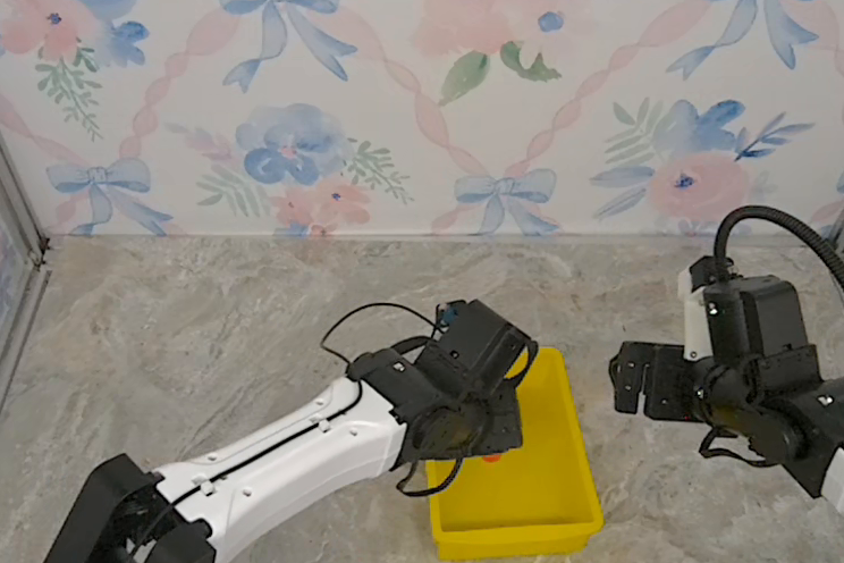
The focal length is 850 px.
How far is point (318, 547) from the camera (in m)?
0.932
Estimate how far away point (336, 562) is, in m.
0.929
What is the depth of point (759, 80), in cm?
105.6
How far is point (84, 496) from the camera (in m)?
0.496
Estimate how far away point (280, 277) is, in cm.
118.9
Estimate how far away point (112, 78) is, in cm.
105.9
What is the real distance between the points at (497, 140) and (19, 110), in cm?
62.4
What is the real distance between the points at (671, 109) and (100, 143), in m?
0.753
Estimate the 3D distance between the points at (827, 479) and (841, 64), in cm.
68.9
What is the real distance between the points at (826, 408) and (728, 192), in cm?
69.8
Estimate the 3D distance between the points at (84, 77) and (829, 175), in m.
1.008
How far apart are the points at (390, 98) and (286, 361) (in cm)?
36.1
